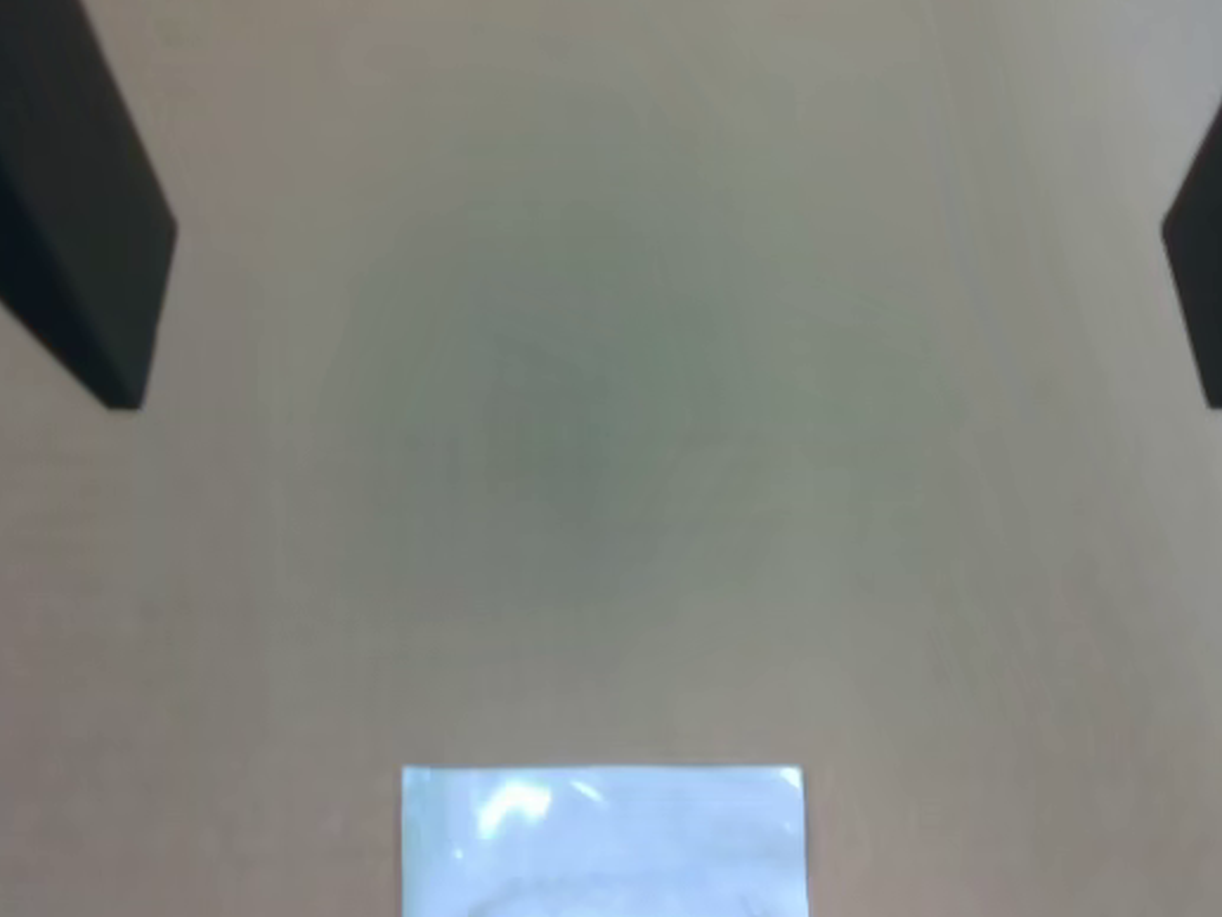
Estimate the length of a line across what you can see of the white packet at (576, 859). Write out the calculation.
Physical size ≈ 7.0 cm
Endpoints: (403, 859), (804, 859)
Apparent size = 804 - 403 = 401 px
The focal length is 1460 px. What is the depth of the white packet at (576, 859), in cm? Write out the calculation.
Distance from the camera = focal length · physical size / apparent size = 1460 · 7.0 / 401 = 25.5 cm
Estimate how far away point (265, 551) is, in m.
0.276
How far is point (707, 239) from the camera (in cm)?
32.4
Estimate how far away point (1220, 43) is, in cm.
37.0
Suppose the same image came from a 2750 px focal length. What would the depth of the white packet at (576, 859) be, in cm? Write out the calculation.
Distance from the camera = focal length · physical size / apparent size = 2750 · 7.0 / 401 = 48.0 cm
